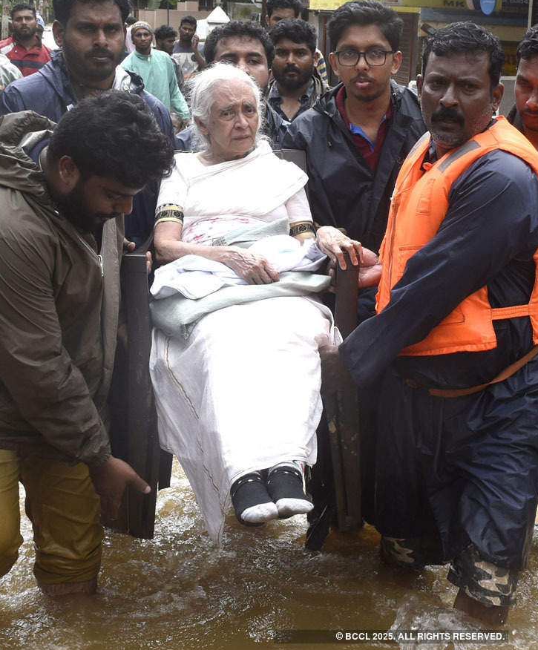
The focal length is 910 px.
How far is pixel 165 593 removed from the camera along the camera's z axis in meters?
3.67

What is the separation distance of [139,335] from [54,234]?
0.52 m

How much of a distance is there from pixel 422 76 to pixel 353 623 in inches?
78.4

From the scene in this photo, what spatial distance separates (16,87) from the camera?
13.4 ft

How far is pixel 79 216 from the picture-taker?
2851 mm

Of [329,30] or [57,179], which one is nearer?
[57,179]

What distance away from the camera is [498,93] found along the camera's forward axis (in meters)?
2.97

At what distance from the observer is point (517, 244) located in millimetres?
2772

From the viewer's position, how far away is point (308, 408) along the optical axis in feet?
9.31

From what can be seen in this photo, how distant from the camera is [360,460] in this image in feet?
11.2

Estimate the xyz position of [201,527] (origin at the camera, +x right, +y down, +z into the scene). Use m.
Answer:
(-0.32, 0.97, 4.34)

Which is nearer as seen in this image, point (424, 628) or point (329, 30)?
point (424, 628)

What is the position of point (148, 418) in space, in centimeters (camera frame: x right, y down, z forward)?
(-42, 33, 318)

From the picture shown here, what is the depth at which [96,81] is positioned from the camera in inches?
163

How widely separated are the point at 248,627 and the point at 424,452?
0.94m

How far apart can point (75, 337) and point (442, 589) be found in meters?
1.79

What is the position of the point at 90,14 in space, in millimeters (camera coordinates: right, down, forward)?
(-804, -1401, 4108)

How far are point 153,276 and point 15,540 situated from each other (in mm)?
1080

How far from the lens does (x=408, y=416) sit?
3166mm

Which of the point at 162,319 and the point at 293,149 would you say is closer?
the point at 162,319

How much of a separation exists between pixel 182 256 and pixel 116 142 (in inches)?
27.0
